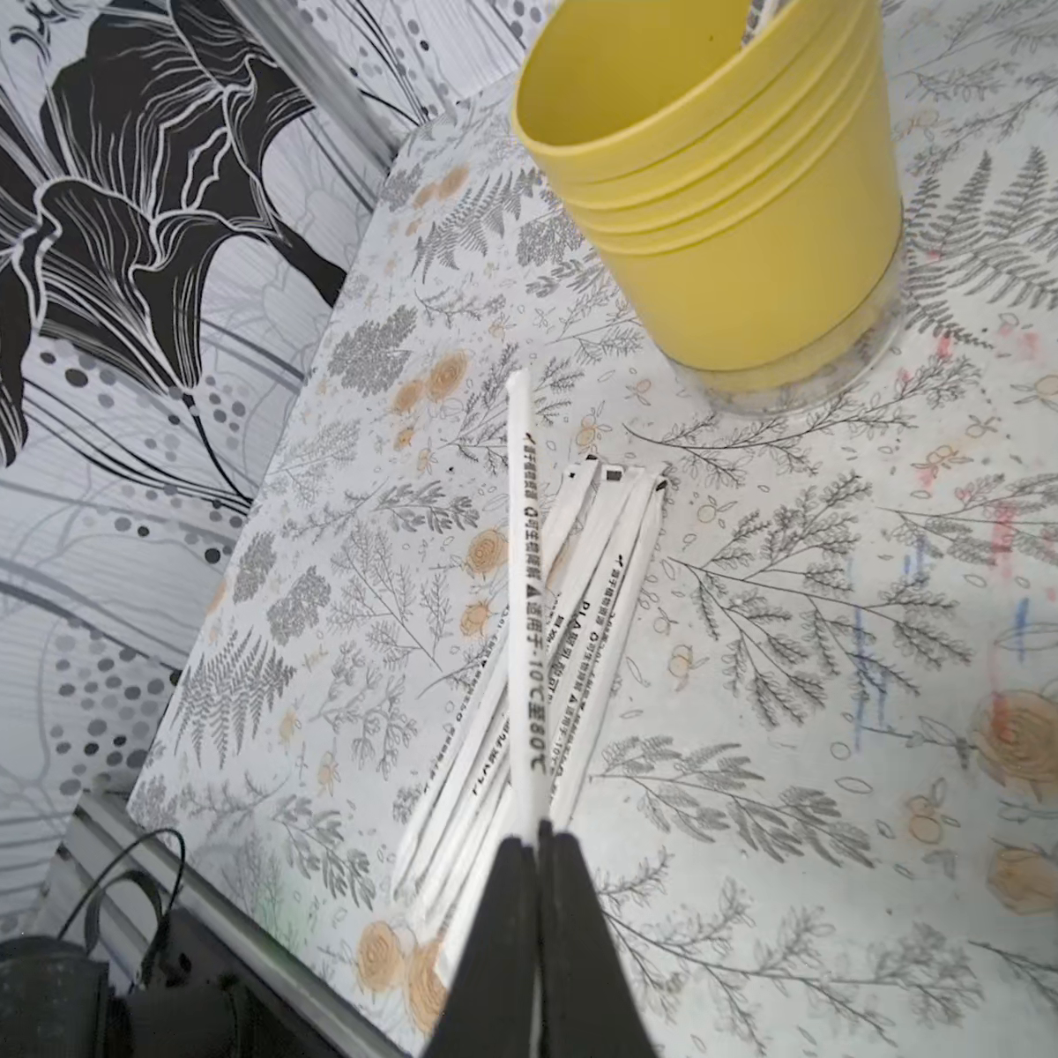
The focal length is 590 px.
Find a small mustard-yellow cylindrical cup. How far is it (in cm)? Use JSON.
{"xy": [712, 152], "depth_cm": 17.0}
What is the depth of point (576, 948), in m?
0.07
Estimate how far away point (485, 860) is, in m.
0.28
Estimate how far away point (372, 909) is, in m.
0.31
